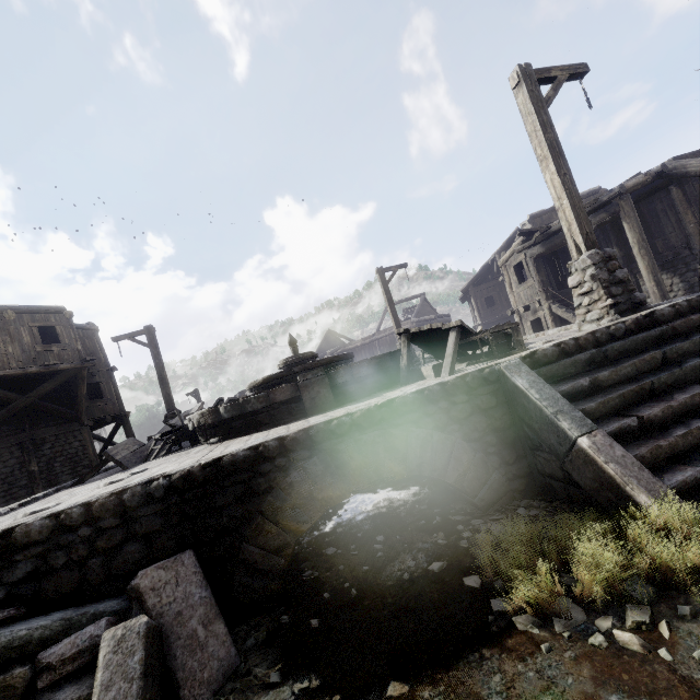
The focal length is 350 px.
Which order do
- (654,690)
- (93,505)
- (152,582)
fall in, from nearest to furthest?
(654,690)
(152,582)
(93,505)

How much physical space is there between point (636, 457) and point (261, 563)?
3.86m

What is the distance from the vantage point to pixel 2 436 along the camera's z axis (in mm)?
15766

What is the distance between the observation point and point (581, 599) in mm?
2439

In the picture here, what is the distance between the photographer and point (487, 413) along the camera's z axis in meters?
4.28

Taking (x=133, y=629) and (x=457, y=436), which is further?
(x=457, y=436)

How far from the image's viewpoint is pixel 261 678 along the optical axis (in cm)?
271

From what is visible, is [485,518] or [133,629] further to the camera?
[485,518]

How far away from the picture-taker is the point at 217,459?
369cm

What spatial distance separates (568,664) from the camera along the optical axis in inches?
82.0

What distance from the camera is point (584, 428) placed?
3.55m

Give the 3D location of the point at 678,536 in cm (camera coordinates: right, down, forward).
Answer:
(251, 143, 268)

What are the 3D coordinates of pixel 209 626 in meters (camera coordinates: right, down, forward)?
(-1.21, 2.38, 3.02)

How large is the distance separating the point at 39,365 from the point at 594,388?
20.6 meters

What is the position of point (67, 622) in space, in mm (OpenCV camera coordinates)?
(-2311, 2231, 2861)

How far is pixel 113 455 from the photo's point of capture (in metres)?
7.80

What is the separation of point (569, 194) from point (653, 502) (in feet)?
16.8

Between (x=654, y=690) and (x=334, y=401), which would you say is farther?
(x=334, y=401)

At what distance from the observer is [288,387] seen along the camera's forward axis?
678cm

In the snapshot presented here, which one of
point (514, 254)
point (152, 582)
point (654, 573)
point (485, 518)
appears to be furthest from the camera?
point (514, 254)

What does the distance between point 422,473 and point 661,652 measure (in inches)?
89.6

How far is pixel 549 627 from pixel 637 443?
2.19 m

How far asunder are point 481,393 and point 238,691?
361 centimetres
